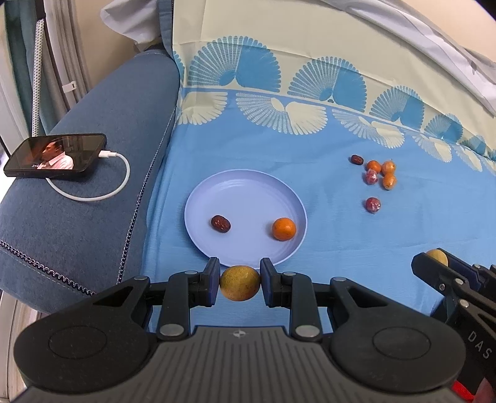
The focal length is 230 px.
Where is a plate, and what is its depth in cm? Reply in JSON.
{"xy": [252, 199], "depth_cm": 41.3}
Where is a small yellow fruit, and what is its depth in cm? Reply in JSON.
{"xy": [240, 281], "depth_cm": 13.0}
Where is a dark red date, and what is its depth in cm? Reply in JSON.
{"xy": [219, 223], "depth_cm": 35.9}
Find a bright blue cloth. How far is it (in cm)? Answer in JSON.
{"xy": [355, 242], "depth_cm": 37.8}
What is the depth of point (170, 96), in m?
0.495
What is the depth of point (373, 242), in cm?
38.0
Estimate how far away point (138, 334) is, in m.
0.054
